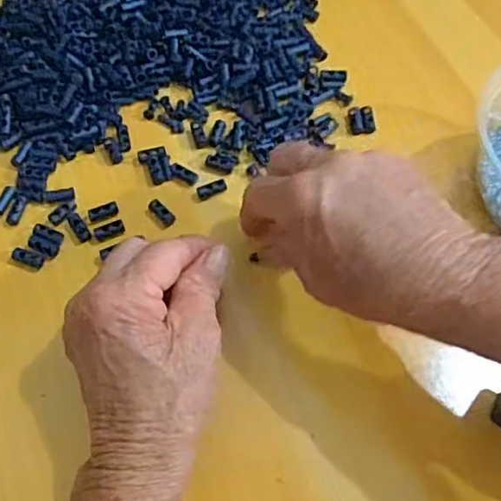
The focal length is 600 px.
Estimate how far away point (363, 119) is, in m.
0.394
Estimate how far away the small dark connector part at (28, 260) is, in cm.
35.5
